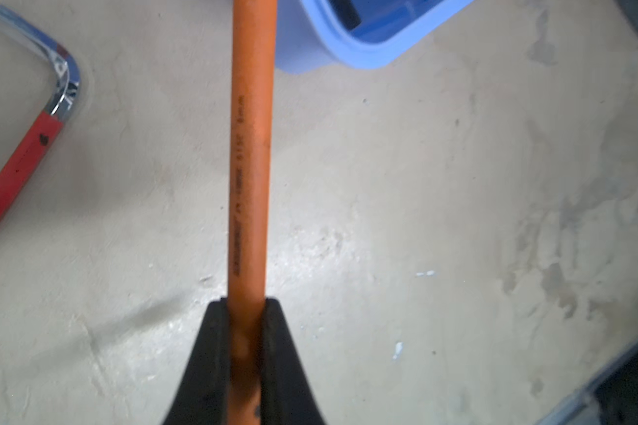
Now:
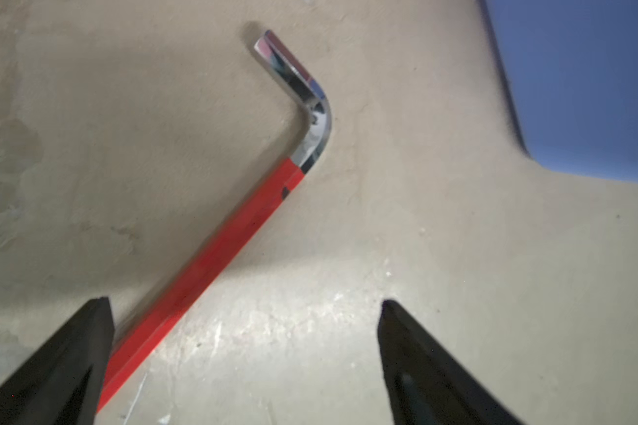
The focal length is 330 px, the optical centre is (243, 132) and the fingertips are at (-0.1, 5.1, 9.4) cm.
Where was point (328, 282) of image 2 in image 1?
[115, 206]
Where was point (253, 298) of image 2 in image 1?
[46, 235]
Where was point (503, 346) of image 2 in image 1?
[289, 222]
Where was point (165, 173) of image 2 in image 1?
out of view
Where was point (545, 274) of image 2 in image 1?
[311, 158]
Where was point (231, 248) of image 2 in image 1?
[5, 196]
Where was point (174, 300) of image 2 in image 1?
out of view
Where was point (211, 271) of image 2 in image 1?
out of view
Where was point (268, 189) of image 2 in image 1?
[28, 140]
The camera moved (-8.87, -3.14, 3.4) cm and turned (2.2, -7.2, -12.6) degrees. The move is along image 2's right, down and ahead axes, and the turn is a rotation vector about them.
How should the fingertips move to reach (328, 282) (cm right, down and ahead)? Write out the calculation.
Same point in image 1: (115, 206)
Lens distortion: small
With the camera's turn undone = (115, 206) rotated by (-2.2, 7.2, 12.6) degrees = (146, 192)
Disparity in x = 146 - 328 = -182 px
Pixels from centre = 146 - 243 = -97 px
Depth = (focal length · move right - pixels from centre · move ahead) / disparity = (330 · (-8.87) - (-97) · 3.4) / (-182) = (-2927.1 - (-329.8)) / (-182) = -2597.3 / (-182) = 14.3 cm
Right of the camera ≈ 3.7 cm
Down from the camera ≈ 6.1 cm
Offset = (right, down, depth) - fingertips = (3.7, 6.1, 14.3) - (-0.1, 5.1, 9.4) = (3.8, 1.0, 4.9) cm
Between the fingers? no
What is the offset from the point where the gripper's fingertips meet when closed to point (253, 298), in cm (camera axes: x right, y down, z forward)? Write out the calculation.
Same point in image 1: (46, 235)
Lens distortion: small
With the camera's turn undone = (46, 235) rotated by (-2.2, 7.2, 12.6) degrees = (79, 203)
Disparity in x = 79 - 253 = -174 px
Pixels from centre = 79 - 243 = -164 px
Depth = (focal length · move right - pixels from centre · move ahead) / disparity = (330 · (-8.87) - (-164) · 3.4) / (-174) = (-2927.1 - (-557.6)) / (-174) = -2369.5 / (-174) = 13.6 cm
Right of the camera ≈ 0.4 cm
Down from the camera ≈ 6.4 cm
Offset = (right, down, depth) - fingertips = (0.4, 6.4, 13.6) - (-0.1, 5.1, 9.4) = (0.5, 1.3, 4.2) cm
Between the fingers? no
